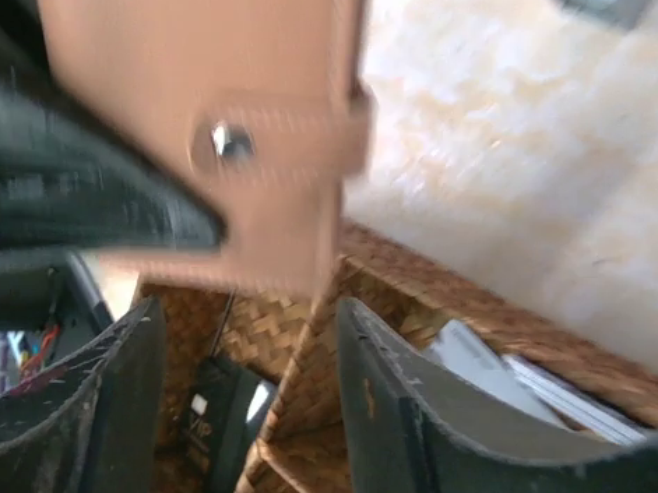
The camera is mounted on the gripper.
### What distance separates the point at (x=616, y=300) from the camera?
0.260 m.

### Estimate the true distance between the point at (x=616, y=300) and the point at (x=544, y=453).
0.218 m.

### does the point at (x=104, y=84) exceed 0.3 m in distance from the camera
Nope.

### Which has more distance from the camera: the point at (x=183, y=240) or the point at (x=327, y=437)?
The point at (x=327, y=437).

### Which is closer to the camera if you compare the point at (x=544, y=453) and the point at (x=267, y=303)?
The point at (x=544, y=453).

### Give me the depth of the point at (x=200, y=352).
0.376 m.

### So how far is the point at (x=183, y=240) from the point at (x=104, y=84)?
0.046 m.

